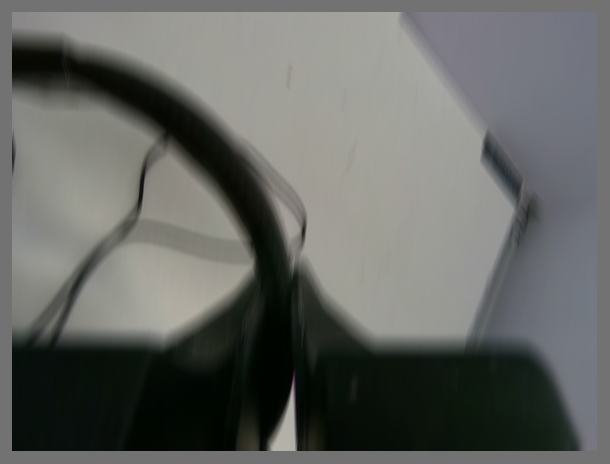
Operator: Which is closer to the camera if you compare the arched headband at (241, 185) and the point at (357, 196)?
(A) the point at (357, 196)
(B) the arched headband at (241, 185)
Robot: B
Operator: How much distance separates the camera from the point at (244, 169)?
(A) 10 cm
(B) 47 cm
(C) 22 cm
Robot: A
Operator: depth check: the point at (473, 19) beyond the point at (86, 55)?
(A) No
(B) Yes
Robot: B
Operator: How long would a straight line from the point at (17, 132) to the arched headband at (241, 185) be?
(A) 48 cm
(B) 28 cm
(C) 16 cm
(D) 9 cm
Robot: B
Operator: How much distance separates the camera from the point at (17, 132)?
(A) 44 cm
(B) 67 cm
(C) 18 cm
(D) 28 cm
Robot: D
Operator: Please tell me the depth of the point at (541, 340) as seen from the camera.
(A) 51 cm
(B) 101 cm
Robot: A
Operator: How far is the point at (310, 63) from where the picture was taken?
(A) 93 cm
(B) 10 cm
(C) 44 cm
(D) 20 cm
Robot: C
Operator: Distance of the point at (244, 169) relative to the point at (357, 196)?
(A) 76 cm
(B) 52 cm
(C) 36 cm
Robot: C
